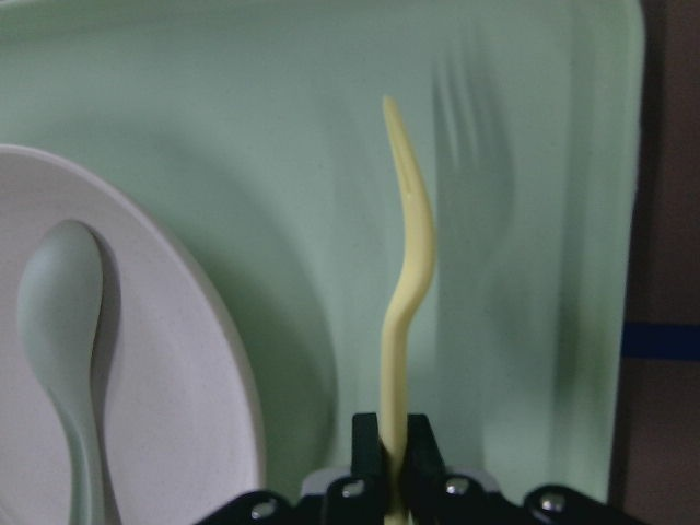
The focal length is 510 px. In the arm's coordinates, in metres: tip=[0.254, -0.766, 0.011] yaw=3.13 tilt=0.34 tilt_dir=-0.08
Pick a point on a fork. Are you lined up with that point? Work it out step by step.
Fork: at (407, 275)
Spot straight below the gripper: (394, 439)
Gap right in the picture ≈ 0.008 m
Gap up in the picture ≈ 0.056 m
Picture right, in the arm's axes = (cos(yaw), sin(yaw)) = (cos(3.13), sin(3.13)) = (-1.000, 0.012)
Picture up, in the arm's axes = (-sin(yaw), cos(yaw)) = (-0.012, -1.000)
Move = gap right * picture right + gap up * picture up = 0.008 * (-1.000, 0.012) + 0.056 * (-0.012, -1.000) = (-0.009, -0.056) m
Target = tip + move = (0.254, -0.766) + (-0.009, -0.056) = (0.245, -0.822) m
Length of the move = sqrt((-0.009)^2 + (-0.056)^2) = 0.057 m
Lined up (within 0.02 m)? 0.057 >= 0.02, so no
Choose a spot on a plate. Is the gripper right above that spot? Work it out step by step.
Plate: at (165, 362)
Spot straight below the gripper: (394, 439)
Gap right in the picture ≈ -0.084 m
Gap up in the picture ≈ 0.022 m
Picture right, in the arm's axes = (cos(yaw), sin(yaw)) = (cos(3.13), sin(3.13)) = (-1.000, 0.012)
Picture up, in the arm's axes = (-sin(yaw), cos(yaw)) = (-0.012, -1.000)
Move = gap right * picture right + gap up * picture up = -0.084 * (-1.000, 0.012) + 0.022 * (-0.012, -1.000) = (0.084, -0.023) m
Target = tip + move = (0.254, -0.766) + (0.084, -0.023) = (0.338, -0.789) m
Length of the move = sqrt(0.084^2 + (-0.023)^2) = 0.087 m
Lined up (within 0.02 m)? 0.087 >= 0.02, so no
